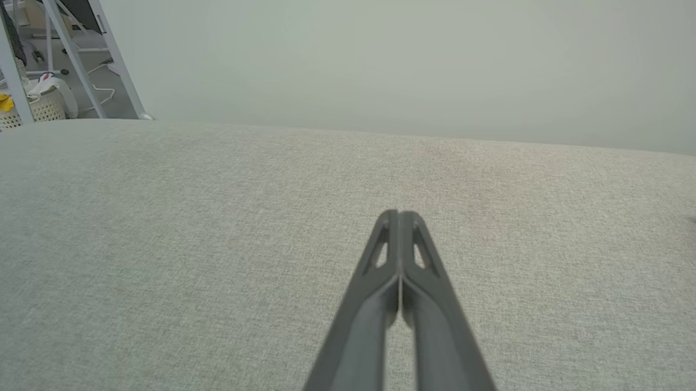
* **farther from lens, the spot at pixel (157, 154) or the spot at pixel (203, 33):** The spot at pixel (203, 33).
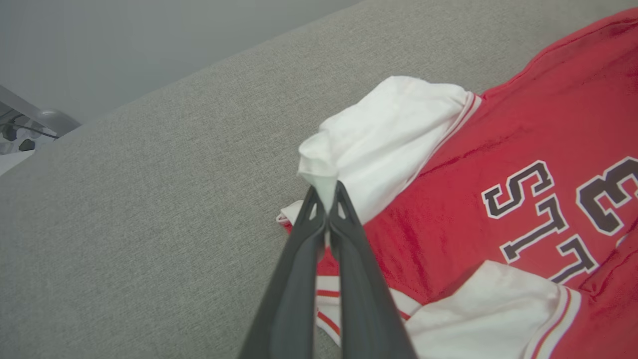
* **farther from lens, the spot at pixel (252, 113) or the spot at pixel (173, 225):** The spot at pixel (252, 113).
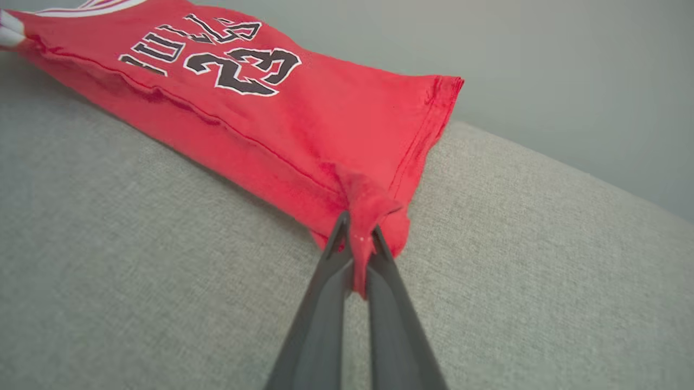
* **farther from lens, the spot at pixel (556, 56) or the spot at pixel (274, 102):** The spot at pixel (556, 56).
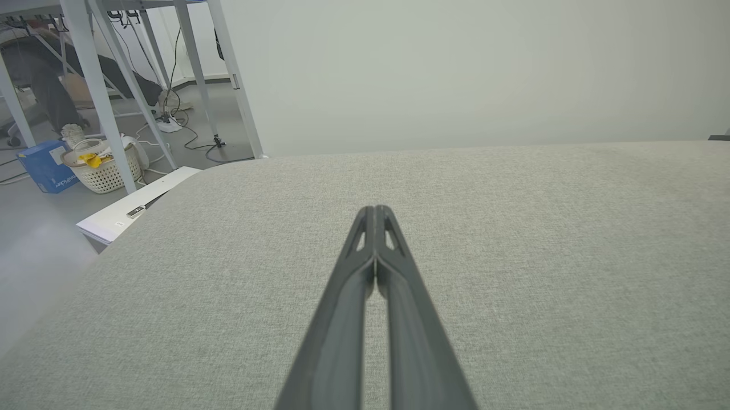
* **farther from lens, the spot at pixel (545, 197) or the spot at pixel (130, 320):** The spot at pixel (545, 197).
